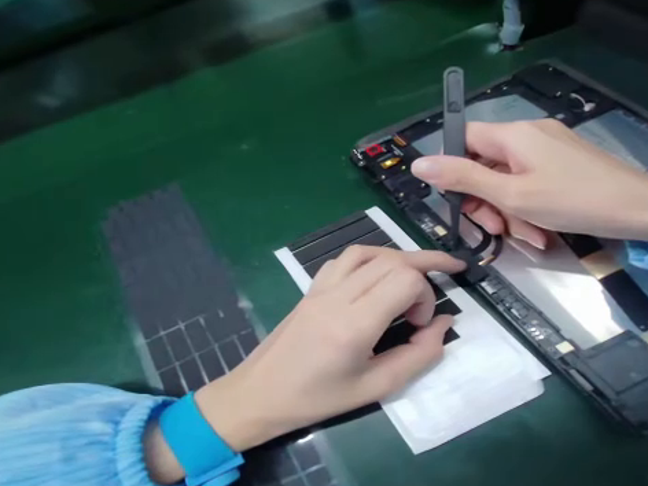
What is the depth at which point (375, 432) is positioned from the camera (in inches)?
7.73

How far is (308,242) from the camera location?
25.3 cm

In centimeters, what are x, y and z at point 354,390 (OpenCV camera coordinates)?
(1.3, 8.2, 17.6)

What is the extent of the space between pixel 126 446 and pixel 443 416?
135 mm

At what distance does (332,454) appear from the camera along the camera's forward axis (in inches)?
7.71

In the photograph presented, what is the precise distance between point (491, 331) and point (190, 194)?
0.796 feet

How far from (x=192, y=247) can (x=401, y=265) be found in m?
0.171

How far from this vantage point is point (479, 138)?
0.196 metres

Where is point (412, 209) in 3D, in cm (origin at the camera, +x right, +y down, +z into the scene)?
(5.2, -2.6, 24.4)

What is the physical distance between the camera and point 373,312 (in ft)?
0.549

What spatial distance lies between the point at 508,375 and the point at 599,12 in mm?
316

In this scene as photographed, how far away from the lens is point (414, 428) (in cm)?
18.5

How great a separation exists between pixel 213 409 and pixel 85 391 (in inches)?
3.08

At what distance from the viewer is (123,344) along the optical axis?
26.5cm

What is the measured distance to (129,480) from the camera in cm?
16.8

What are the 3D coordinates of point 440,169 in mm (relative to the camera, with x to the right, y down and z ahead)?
(55, -45, 197)

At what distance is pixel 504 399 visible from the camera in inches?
7.19

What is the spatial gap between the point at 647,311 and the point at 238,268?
0.222 meters
